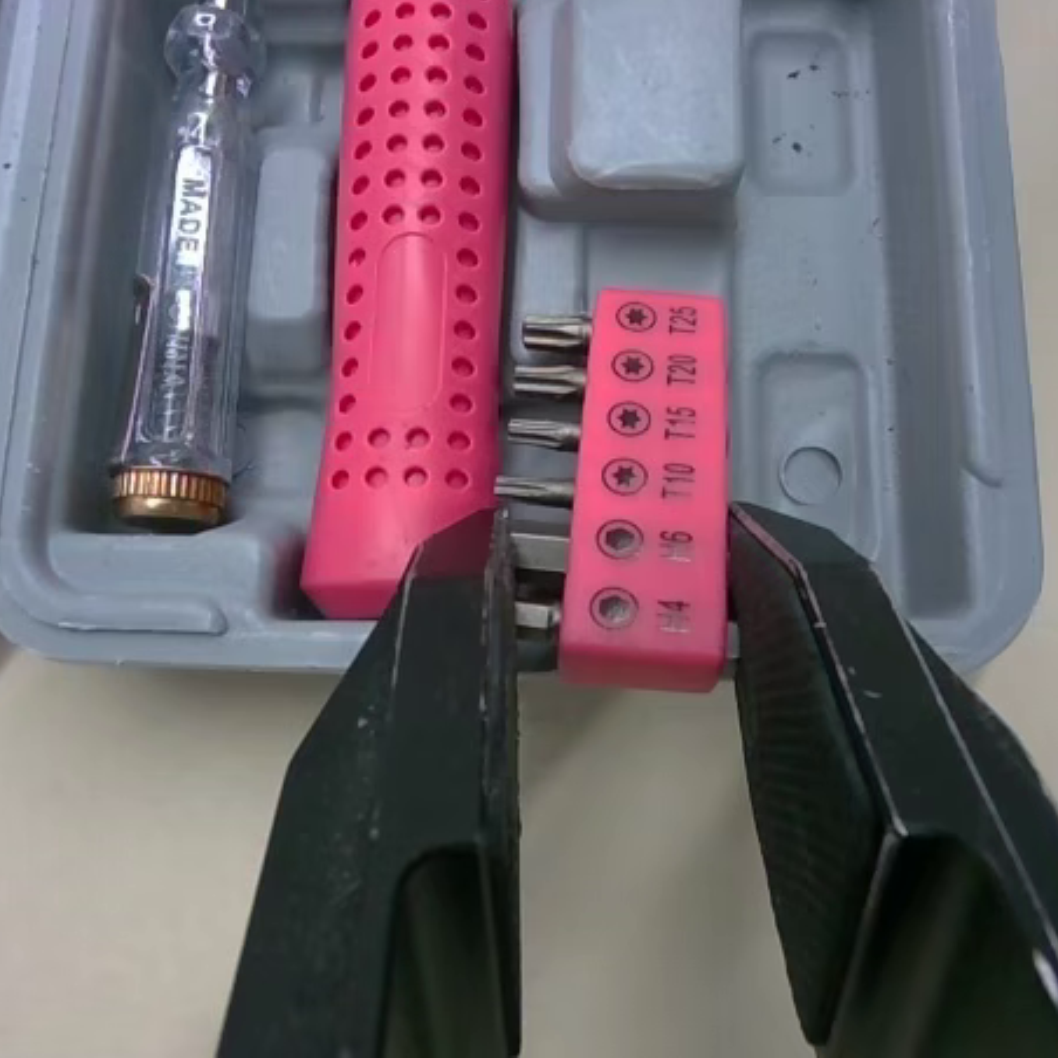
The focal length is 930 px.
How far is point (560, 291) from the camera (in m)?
0.117
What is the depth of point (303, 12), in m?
0.129
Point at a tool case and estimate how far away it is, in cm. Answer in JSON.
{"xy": [794, 162], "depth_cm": 12.2}
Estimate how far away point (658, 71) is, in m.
0.113
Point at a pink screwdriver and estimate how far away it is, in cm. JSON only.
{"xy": [424, 157], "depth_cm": 11.1}
